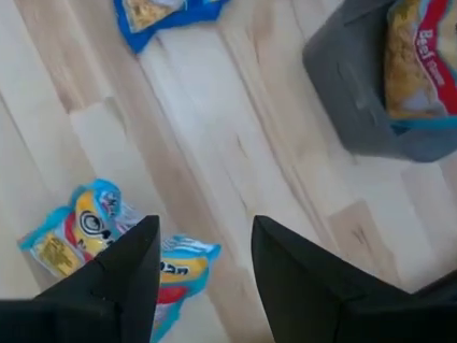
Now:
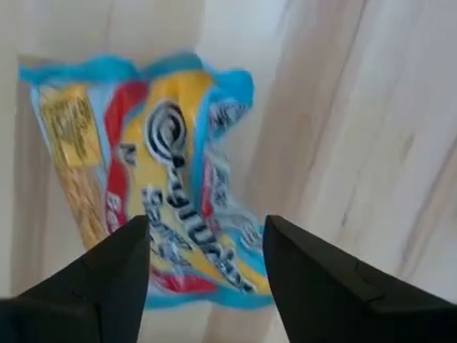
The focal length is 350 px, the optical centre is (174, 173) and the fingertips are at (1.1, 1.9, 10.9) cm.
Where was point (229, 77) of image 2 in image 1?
[96, 185]
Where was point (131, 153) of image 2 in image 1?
[82, 242]
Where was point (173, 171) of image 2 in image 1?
[102, 237]
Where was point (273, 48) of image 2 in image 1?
[133, 152]
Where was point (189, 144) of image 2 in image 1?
[102, 221]
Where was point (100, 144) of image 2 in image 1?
[73, 252]
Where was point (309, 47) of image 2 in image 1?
[149, 140]
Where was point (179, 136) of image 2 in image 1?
[99, 221]
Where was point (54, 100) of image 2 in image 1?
[43, 248]
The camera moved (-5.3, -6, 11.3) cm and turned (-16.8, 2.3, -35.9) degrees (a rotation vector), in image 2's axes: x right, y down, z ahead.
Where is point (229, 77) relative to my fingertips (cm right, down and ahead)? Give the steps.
Same point in image 1: (96, 185)
Lens distortion: small
Corrected for the turn = (96, 185) rotated by (16.8, -2.3, 35.9) degrees = (118, 30)
Disparity in x = 118 - 229 = -111 px
Pixels from centre = 118 - 174 = -56 px
Depth = (focal length · move right - pixels from centre · move ahead) / disparity = (350 · (-5.3) - (-56) · 11.3) / (-111) = (-1855 - (-632.8)) / (-111) = -1222.2 / (-111) = 11.0 cm
Right of the camera = (x - centre x) · depth / focal length = (229 - 174) · 11.0 / 350 = 1.7 cm
Down from the camera = (y - centre y) · depth / focal length = (77 - 173) · 11.0 / 350 = -3.0 cm
From the fingertips = (right, down, depth) - fingertips = (1.7, -3.0, 11.0) - (1.1, 1.9, 10.9) = (0.6, -4.9, 0.1) cm
If I closed now, would that point be between the fingertips? no
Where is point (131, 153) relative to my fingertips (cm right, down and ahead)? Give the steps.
Same point in image 1: (82, 242)
Lens distortion: small
Corrected for the turn = (82, 242) rotated by (16.8, -2.3, 35.9) degrees = (75, 72)
Disparity in y = 72 - 153 = -81 px
Pixels from centre = 72 - 173 = -101 px
Depth = (focal length · move down - pixels from centre · move ahead) / disparity = (350 · (-6) - (-101) · 11.3) / (-81) = (-2100 - (-1141.3)) / (-81) = -958.7 / (-81) = 11.8 cm
Right of the camera = (x - centre x) · depth / focal length = (131 - 174) · 11.8 / 350 = -1.4 cm
Down from the camera = (y - centre y) · depth / focal length = (153 - 173) · 11.8 / 350 = -0.7 cm
From the fingertips = (right, down, depth) - fingertips = (-1.4, -0.7, 11.8) - (1.1, 1.9, 10.9) = (-2.5, -2.6, 0.9) cm
If I closed now, would that point be between the fingertips? no
